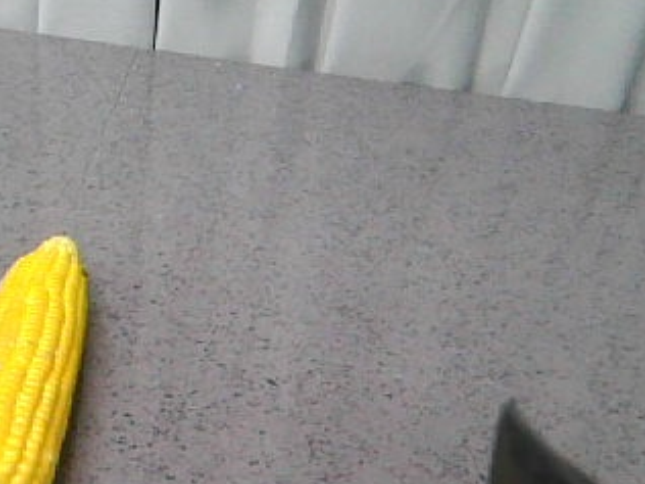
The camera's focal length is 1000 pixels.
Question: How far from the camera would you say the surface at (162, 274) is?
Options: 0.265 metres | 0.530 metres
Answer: 0.530 metres

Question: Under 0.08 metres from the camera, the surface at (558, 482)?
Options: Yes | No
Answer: No

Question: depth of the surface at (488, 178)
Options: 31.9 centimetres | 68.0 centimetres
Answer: 68.0 centimetres

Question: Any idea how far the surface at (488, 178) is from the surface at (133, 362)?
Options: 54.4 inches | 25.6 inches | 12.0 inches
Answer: 12.0 inches

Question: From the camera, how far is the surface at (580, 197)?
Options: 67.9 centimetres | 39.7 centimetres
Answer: 67.9 centimetres

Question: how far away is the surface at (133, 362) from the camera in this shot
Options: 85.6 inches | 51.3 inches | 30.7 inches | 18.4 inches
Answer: 18.4 inches

